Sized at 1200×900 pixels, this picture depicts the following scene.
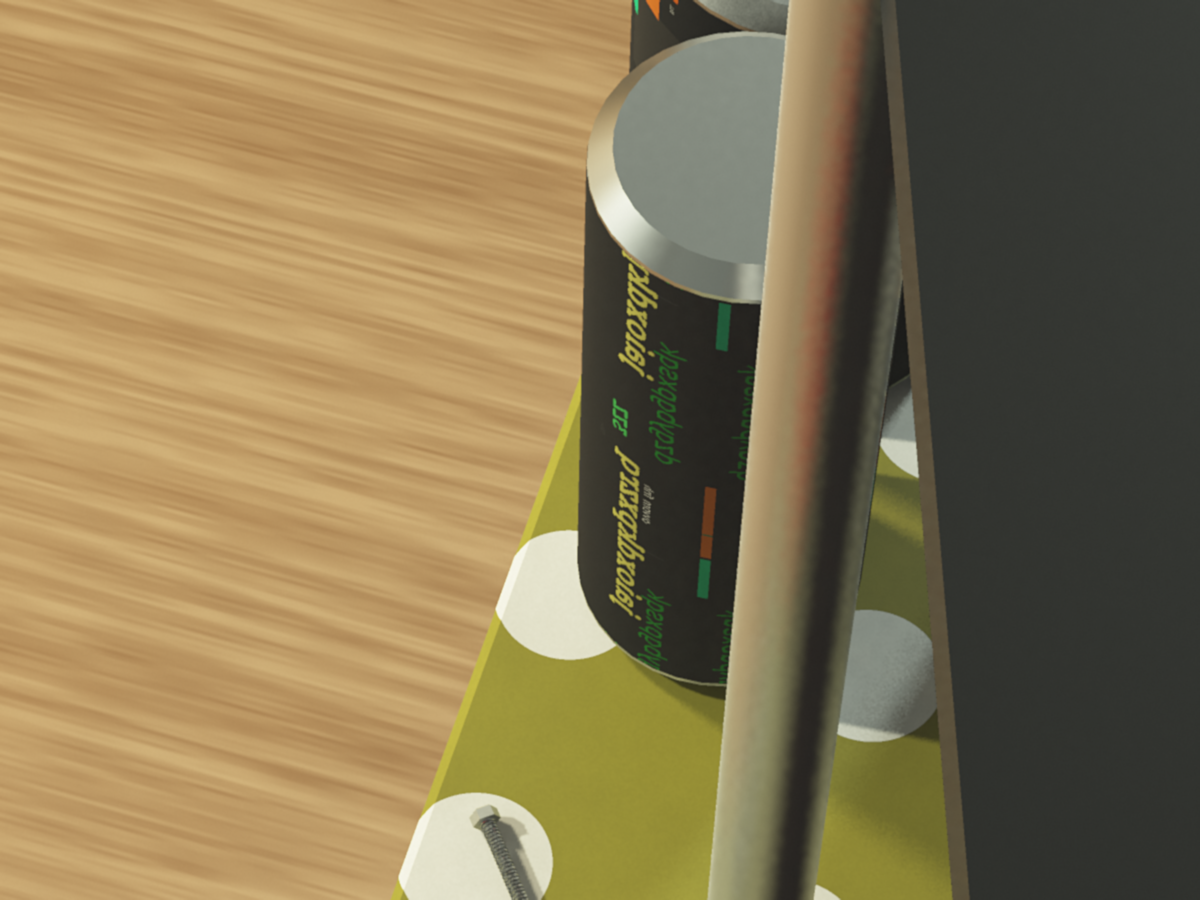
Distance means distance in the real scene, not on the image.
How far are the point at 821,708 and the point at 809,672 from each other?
1.3 cm

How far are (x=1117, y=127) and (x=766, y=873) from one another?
24.0cm

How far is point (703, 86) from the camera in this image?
2.111 feet

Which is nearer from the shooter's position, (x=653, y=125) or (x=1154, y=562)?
(x=1154, y=562)

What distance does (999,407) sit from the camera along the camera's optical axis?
1.317 ft

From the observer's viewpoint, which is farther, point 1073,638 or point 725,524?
point 725,524

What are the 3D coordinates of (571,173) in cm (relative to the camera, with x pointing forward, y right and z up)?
(158.6, -1.1, 10.9)

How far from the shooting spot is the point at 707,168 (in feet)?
2.083

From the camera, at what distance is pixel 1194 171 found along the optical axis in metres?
0.417

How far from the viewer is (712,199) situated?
0.632m

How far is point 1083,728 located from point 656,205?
0.851 ft

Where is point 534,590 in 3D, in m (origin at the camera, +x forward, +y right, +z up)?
(0.748, -0.012, -0.026)

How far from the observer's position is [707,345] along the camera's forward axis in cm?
63.9

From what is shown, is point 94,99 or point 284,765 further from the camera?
point 94,99

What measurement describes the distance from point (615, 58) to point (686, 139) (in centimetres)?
98.5

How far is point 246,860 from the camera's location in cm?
142.4

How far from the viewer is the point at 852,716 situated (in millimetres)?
735
